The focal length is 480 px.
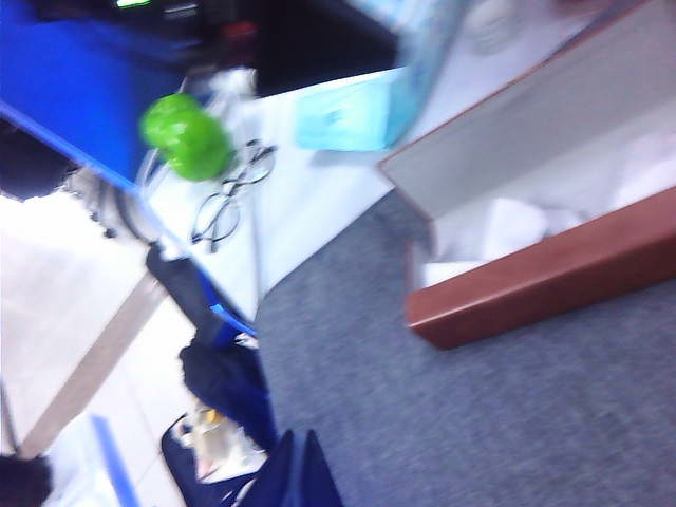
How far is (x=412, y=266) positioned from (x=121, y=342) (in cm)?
227.5

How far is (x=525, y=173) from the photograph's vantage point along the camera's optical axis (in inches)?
11.01

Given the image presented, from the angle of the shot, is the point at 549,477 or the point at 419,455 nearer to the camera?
the point at 549,477

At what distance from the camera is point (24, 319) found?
7.949ft

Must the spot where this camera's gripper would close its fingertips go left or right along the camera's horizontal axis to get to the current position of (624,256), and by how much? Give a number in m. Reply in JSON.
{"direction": "right", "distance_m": 0.120}

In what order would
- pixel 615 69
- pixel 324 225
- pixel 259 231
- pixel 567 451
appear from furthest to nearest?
pixel 259 231 → pixel 324 225 → pixel 615 69 → pixel 567 451

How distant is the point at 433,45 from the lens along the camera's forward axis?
40.6 cm

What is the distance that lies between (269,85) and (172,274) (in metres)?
1.115

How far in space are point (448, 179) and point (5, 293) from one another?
2.740m

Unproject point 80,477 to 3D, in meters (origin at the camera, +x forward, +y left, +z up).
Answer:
(0.432, 0.236, -0.203)

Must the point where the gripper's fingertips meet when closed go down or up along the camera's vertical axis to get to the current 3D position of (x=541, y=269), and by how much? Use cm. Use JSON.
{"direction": "up", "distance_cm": 2.9}

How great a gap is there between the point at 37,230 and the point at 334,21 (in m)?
2.706

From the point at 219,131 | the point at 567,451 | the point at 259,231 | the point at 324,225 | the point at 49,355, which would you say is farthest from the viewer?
the point at 49,355

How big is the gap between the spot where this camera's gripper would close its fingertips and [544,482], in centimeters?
15.2

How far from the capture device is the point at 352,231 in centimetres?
35.8

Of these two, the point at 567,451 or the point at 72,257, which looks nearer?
the point at 567,451

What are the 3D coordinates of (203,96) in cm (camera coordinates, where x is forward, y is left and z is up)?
(70.9, 20.7, 22.8)

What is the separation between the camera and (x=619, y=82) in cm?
23.6

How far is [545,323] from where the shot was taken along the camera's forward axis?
23.0 cm

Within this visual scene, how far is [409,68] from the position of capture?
0.391m

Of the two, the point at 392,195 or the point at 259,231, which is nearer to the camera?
the point at 392,195

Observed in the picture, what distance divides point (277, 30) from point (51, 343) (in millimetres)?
2725

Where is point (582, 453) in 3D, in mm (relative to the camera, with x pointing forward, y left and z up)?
(197, -97, -82)

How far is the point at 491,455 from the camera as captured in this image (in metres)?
0.219

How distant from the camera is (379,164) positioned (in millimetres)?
287

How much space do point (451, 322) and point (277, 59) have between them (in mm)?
161

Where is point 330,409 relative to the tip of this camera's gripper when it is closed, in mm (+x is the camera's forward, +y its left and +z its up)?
(198, 0, -59)
